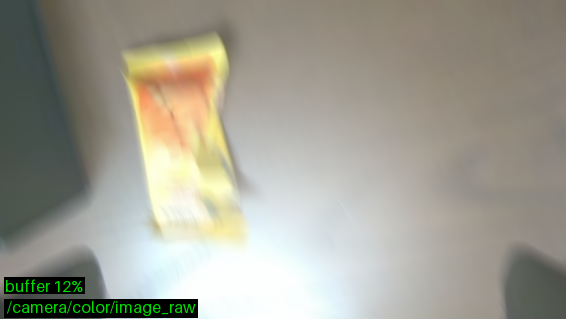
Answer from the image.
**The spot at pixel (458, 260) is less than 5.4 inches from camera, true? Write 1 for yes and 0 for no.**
0

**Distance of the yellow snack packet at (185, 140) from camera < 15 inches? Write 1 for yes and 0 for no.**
1

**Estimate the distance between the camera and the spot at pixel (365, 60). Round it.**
10 inches

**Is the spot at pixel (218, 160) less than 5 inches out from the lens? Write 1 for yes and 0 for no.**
0

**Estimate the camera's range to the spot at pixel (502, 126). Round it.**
10 inches

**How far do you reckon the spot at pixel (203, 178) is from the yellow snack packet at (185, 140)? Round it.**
1 inch

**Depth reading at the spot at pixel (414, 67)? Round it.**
10 inches

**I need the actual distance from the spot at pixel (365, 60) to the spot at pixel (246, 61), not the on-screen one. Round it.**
3 inches

